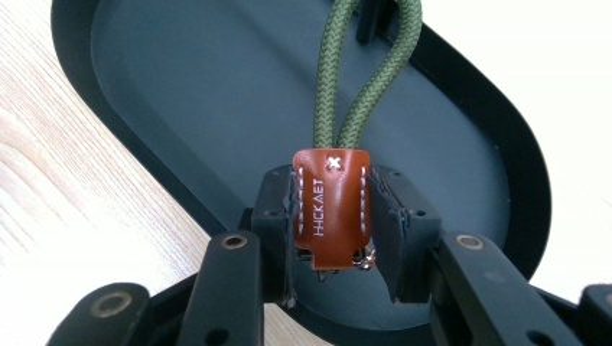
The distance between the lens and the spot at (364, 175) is 101 mm.
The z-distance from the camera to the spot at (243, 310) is 52 mm.
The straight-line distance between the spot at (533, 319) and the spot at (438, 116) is 151 mm.
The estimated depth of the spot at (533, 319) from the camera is 49 mm.
